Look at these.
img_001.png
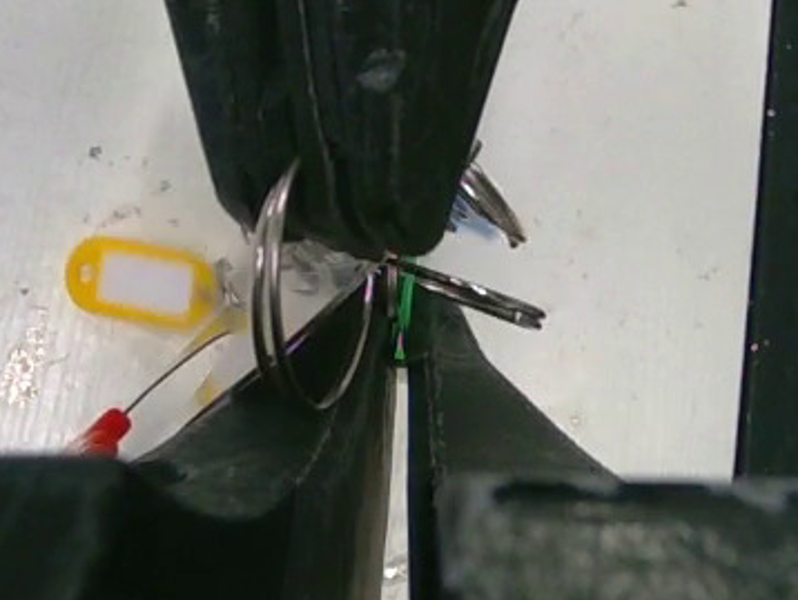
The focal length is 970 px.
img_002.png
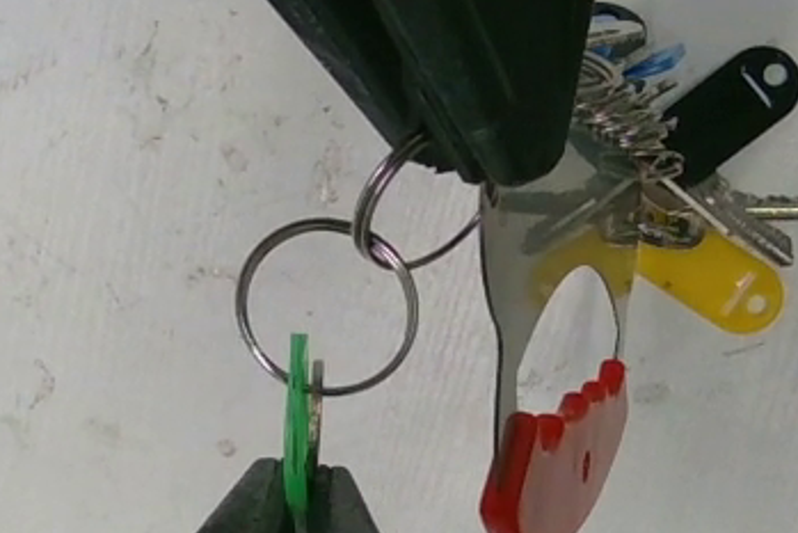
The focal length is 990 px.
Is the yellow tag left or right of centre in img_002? Right.
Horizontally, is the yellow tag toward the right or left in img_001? Left.
